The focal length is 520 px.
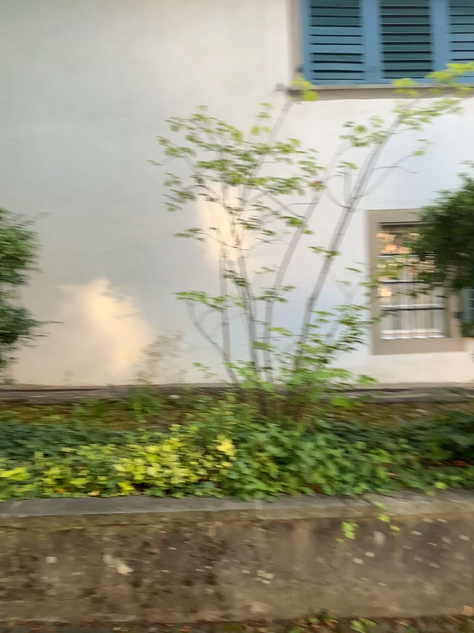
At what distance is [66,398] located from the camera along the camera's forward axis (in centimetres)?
405

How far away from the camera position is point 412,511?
225cm

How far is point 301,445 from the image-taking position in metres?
2.53

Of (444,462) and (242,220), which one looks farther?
(242,220)

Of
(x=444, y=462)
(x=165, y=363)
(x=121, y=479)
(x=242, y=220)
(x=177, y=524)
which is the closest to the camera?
(x=177, y=524)

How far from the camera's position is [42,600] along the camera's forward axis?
84.3 inches

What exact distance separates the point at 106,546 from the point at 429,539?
1375 mm

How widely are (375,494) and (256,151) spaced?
6.01 ft

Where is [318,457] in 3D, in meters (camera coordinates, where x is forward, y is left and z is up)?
(2.50, -0.39, -0.70)

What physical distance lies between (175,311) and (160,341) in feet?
1.04

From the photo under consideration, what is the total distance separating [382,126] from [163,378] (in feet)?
9.80

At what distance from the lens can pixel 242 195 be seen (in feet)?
11.0

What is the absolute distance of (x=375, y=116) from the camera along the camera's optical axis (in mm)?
3102

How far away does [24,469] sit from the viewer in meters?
2.45

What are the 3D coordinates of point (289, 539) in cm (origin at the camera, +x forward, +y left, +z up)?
(222, -22, -97)

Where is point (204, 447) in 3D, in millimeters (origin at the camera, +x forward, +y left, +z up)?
(2520, 149, -662)

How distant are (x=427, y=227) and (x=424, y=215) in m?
0.09

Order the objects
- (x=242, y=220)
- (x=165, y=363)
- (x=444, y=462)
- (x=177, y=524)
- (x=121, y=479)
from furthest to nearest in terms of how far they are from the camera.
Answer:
1. (x=165, y=363)
2. (x=242, y=220)
3. (x=444, y=462)
4. (x=121, y=479)
5. (x=177, y=524)

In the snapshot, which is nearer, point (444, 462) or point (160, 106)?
point (444, 462)

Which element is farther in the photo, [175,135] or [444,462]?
[175,135]

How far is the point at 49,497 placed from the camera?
2250mm

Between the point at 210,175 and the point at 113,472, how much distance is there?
180cm

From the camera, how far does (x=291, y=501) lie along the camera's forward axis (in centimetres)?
225
